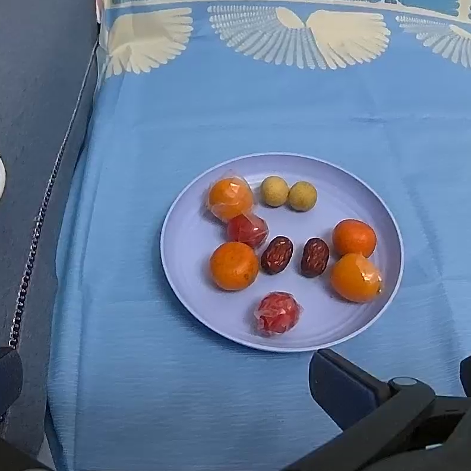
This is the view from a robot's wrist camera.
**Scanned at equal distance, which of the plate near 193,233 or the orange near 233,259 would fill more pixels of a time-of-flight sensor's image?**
the plate

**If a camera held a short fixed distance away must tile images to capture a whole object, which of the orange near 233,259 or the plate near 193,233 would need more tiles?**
the plate

